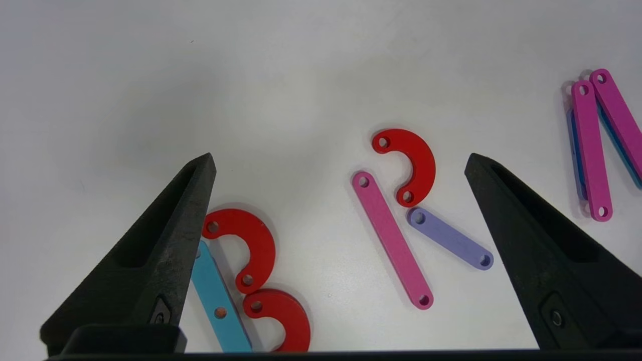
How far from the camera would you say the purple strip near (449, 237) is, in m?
0.280 m

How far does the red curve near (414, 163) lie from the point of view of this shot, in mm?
278 mm

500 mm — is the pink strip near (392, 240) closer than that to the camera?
yes

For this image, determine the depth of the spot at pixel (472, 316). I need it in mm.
286 mm

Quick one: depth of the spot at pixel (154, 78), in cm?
25.9 cm

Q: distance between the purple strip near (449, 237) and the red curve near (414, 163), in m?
0.072 m

